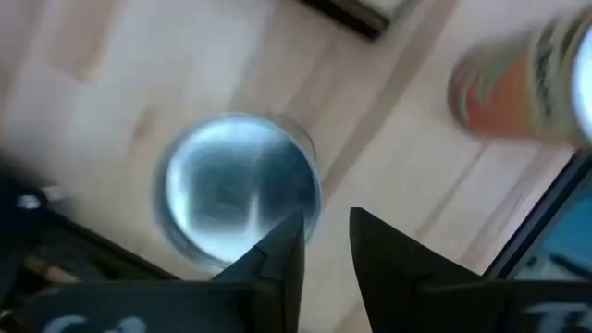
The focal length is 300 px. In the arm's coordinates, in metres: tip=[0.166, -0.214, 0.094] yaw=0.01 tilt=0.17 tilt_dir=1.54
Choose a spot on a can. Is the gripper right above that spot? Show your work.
Can: at (521, 82)
Spot straight below the gripper: (312, 169)
Offset right in the picture: about 0.093 m
Offset up in the picture: about 0.053 m
Picture right, in the arm's axes = (cos(yaw), sin(yaw)) = (cos(0.01), sin(0.01)) = (1.000, 0.010)
Picture up, in the arm's axes = (-sin(yaw), cos(yaw)) = (-0.010, 1.000)
Move = offset right * picture right + offset up * picture up = 0.093 * (1.000, 0.010) + 0.053 * (-0.010, 1.000) = (0.092, 0.054) m
New position = tip + move = (0.166, -0.214) + (0.092, 0.054) = (0.258, -0.160) m
Length of the move = sqrt(0.092^2 + 0.054^2) = 0.107 m
Lined up (within 0.02 m)? 0.107 >= 0.02, so no
